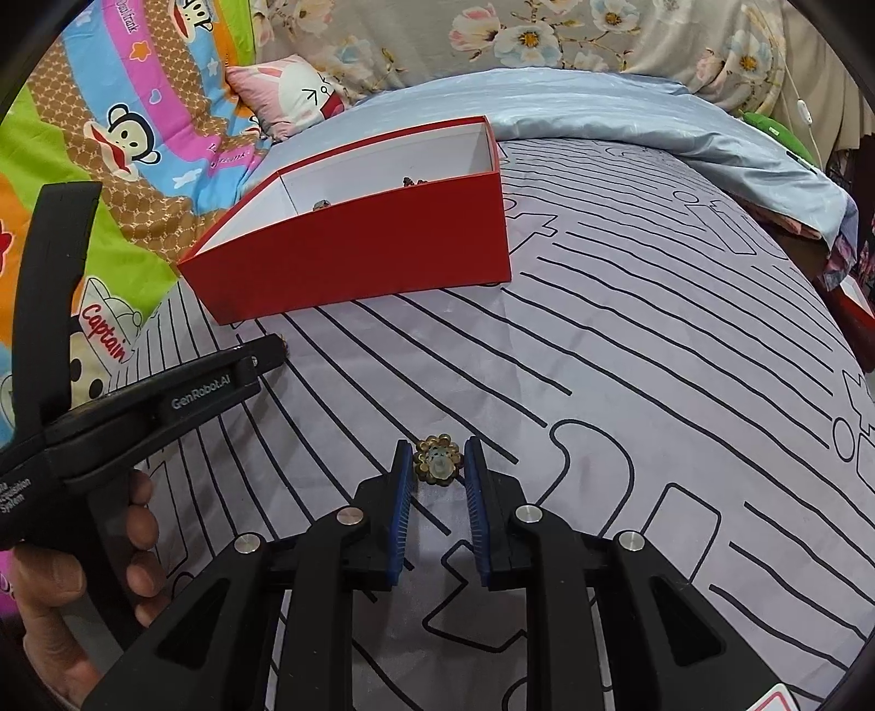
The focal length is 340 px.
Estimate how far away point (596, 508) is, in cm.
10.3
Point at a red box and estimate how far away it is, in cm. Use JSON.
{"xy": [274, 255], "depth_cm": 17.8}
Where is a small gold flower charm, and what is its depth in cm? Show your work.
Position in the image: (436, 460)
Endpoints: (437, 436), (437, 484)
Apparent size = 484 - 436 = 48 px
True size: about 1.9 cm
Depth = focal length * true size / apparent size = 340 * 1.9 / 48 = 13.5 cm
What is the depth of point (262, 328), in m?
0.21
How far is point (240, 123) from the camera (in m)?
0.63
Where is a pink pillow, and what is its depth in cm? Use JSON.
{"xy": [290, 97], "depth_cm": 69.6}
